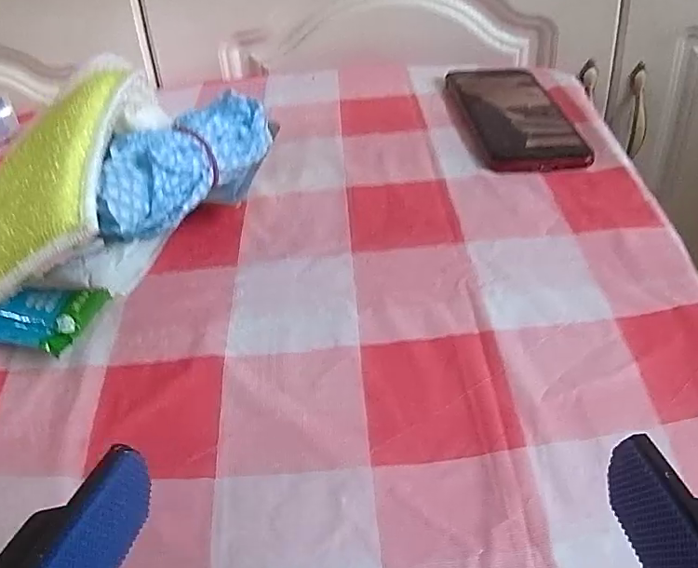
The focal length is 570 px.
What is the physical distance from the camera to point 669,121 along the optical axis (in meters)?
0.485

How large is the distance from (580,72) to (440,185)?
0.847ft

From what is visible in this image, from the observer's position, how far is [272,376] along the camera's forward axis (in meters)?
0.221

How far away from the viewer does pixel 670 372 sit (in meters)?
0.201

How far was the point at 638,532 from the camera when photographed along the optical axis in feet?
0.298

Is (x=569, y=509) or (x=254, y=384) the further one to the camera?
(x=254, y=384)

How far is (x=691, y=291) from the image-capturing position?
0.230m

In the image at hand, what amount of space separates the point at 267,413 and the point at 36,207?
12.0 cm

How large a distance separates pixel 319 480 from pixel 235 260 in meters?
0.126

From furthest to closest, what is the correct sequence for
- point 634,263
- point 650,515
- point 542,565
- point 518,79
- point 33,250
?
1. point 518,79
2. point 634,263
3. point 33,250
4. point 542,565
5. point 650,515

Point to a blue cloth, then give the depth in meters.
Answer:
(177,163), 0.228 meters

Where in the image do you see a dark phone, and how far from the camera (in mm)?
(516, 120), 338 mm

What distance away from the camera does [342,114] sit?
375mm

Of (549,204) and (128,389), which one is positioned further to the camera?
(549,204)

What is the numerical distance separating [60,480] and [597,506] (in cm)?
19.6

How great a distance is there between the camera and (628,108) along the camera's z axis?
0.478m

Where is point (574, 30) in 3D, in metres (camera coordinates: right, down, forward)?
(0.193, -0.220, 0.430)

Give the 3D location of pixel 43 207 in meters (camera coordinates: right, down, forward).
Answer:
(-0.117, -0.029, 0.195)

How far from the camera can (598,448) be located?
0.182 meters
